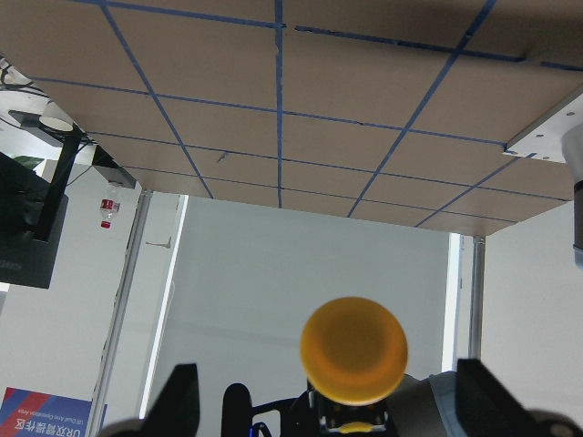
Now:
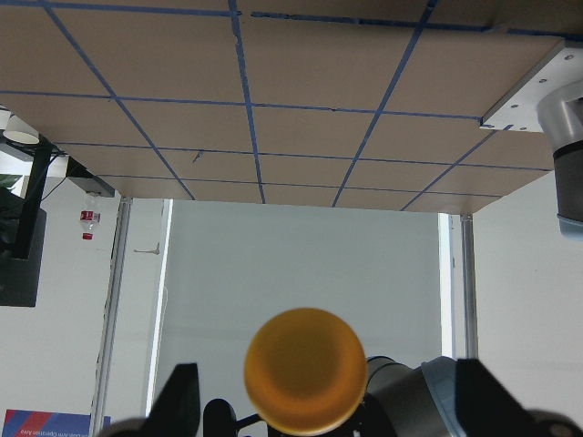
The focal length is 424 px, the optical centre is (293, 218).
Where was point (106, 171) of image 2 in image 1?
[131, 163]
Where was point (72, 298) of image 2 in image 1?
[81, 283]
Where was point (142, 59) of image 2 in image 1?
[184, 61]
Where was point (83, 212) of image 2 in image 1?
[104, 201]
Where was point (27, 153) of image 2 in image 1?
[57, 139]
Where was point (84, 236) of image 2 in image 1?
[102, 224]
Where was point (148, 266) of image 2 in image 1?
[159, 259]
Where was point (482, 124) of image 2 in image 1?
[505, 150]
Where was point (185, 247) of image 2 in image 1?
[196, 243]
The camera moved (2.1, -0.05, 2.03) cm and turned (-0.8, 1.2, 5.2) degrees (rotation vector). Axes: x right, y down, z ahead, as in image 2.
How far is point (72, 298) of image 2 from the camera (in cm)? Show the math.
Match in image 1: (81, 283)
Lens distortion: small
Corrected for the turn = (81, 283) rotated by (0.8, -1.2, -5.2) degrees = (77, 297)
Parallax in x = 77 - 72 = 5 px, too small to triangulate
Estimated depth: about 258.8 cm
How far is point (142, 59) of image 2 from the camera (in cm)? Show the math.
Match in image 1: (184, 61)
Lens distortion: small
Corrected for the turn = (184, 61) rotated by (0.8, -1.2, -5.2) degrees = (160, 64)
Parallax in x = 160 - 142 = 18 px
Pixels from centre = 160 - 293 = -133 px
Depth = (focal length * move right - pixels from centre * move ahead) / parallax = (424 * 2.1 - (-133) * 2.03) / 18 = (890.4 - (-269.99)) / 18 = 1160.39 / 18 = 64.5 cm
